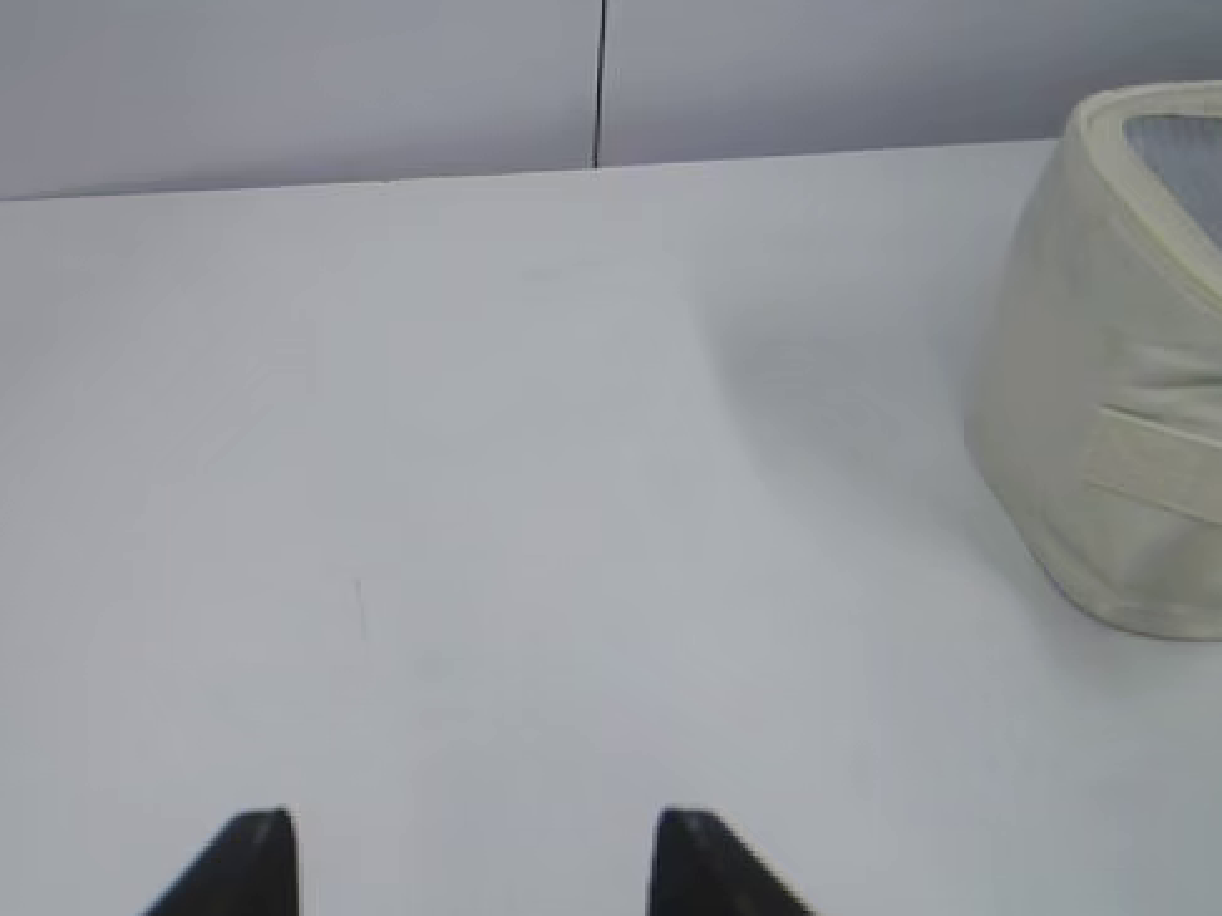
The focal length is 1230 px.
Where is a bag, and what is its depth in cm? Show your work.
Location: (1122, 375)
Endpoints: (1105, 91), (1105, 623)
Span in pixels = 623 - 91 = 532 px
Actual span ≈ 18.5 cm
Depth = focal length · actual span / span in pixels = 1230 · 18.5 / 532 = 42.8 cm
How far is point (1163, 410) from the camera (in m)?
0.387
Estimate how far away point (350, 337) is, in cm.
58.0
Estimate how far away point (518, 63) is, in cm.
67.1
